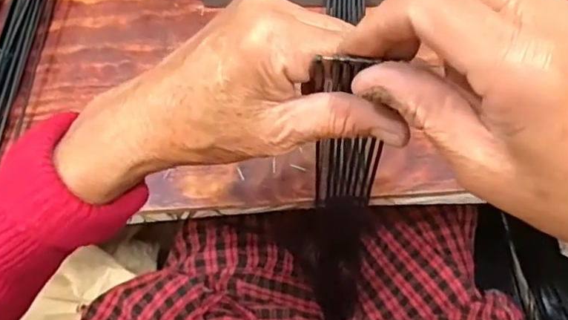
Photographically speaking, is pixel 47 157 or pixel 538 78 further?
pixel 47 157

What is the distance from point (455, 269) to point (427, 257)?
1.29 inches

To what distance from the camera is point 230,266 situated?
61.4cm

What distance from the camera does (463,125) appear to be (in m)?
0.195

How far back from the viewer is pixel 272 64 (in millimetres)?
221

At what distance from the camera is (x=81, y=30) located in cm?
49.5

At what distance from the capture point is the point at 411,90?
0.204m

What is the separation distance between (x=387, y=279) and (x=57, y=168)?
1.441 feet

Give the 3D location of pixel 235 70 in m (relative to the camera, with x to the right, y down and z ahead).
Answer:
(-0.020, -0.039, 0.225)

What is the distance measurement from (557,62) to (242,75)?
122 millimetres

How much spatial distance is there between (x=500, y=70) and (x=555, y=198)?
1.97 inches

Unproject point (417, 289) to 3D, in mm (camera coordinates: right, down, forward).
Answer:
(144, 134, 590)

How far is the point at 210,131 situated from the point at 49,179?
0.074 m

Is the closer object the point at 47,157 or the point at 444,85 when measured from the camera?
the point at 444,85

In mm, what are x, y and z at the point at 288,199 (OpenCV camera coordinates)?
(4, 29, 439)

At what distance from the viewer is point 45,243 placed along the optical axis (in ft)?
0.846

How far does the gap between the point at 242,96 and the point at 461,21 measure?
0.099m

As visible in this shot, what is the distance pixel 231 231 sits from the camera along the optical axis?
0.628 metres

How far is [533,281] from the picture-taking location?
3.549ft

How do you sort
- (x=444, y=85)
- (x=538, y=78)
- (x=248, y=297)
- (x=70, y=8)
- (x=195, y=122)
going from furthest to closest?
(x=248, y=297) → (x=70, y=8) → (x=195, y=122) → (x=444, y=85) → (x=538, y=78)

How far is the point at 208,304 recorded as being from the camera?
0.550 m

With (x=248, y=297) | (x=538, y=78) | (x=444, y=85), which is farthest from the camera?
(x=248, y=297)

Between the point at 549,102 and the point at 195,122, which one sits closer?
the point at 549,102
